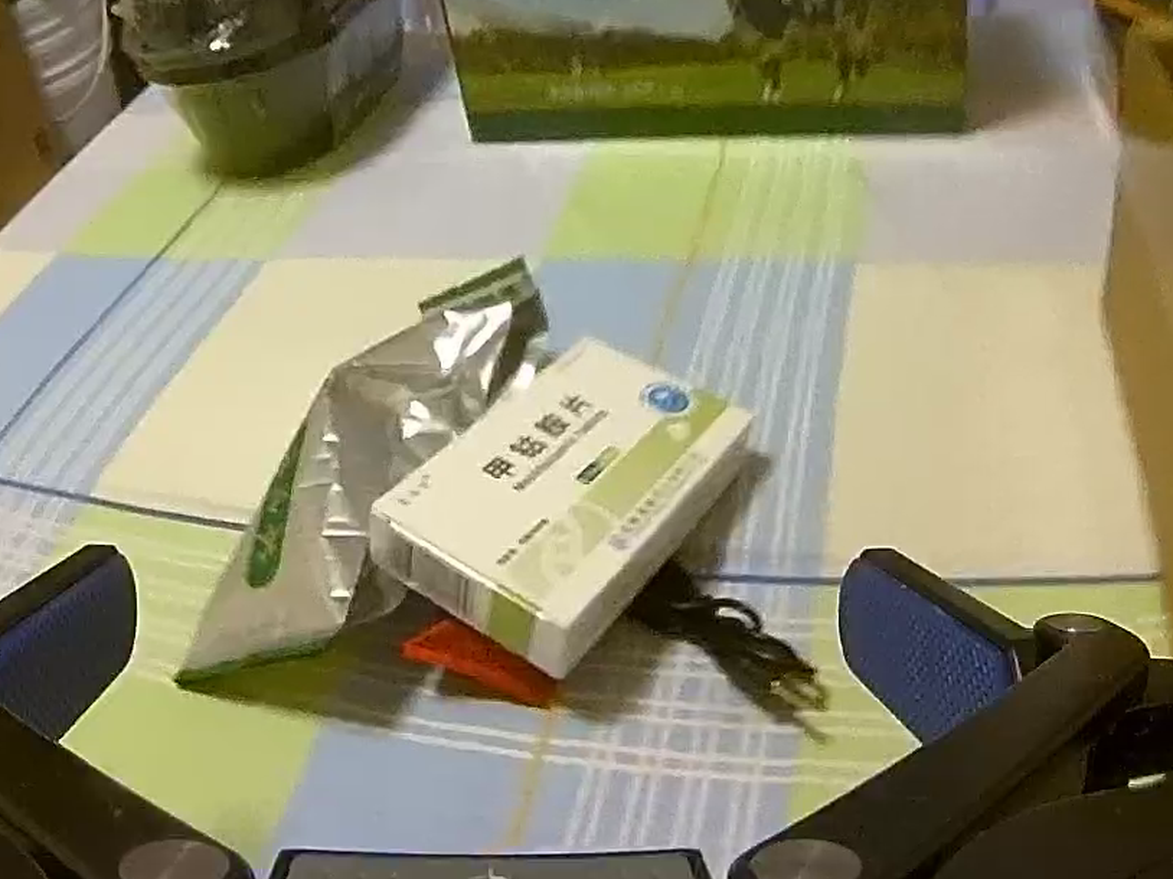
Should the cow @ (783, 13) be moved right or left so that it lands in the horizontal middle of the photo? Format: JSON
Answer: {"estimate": "left"}
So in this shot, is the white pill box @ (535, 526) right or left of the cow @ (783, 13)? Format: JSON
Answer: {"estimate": "left"}
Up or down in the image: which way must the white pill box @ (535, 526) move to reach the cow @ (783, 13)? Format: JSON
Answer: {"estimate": "up"}
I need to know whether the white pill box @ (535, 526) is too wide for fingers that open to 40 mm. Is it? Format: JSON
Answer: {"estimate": true}
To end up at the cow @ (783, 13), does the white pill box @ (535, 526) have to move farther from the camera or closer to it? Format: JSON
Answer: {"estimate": "farther"}
